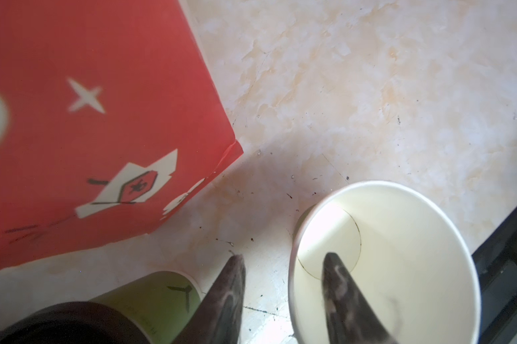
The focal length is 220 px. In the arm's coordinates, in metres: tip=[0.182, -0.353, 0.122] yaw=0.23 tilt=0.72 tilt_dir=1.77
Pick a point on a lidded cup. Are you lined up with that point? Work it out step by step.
Lidded cup: at (152, 300)
Where the gripper would land if it went straight down: (275, 234)
Error right in the image ~ -0.073 m
Error up in the image ~ -0.025 m
Image right, in the arm's axes = (cos(yaw), sin(yaw)) = (cos(0.23), sin(0.23)) = (0.974, 0.228)
Image up, in the arm's axes = (-sin(yaw), cos(yaw)) = (-0.228, 0.974)
Move = error right * image right + error up * image up = -0.073 * (0.974, 0.228) + (-0.025) * (-0.228, 0.974) = (-0.065, -0.041) m
Target = tip + move = (0.182, -0.353) + (-0.065, -0.041) = (0.117, -0.394) m
Distance to move = sqrt((-0.065)**2 + (-0.041)**2) = 0.077 m
Lined up (within 0.02 m)? 0.077 >= 0.02, so no
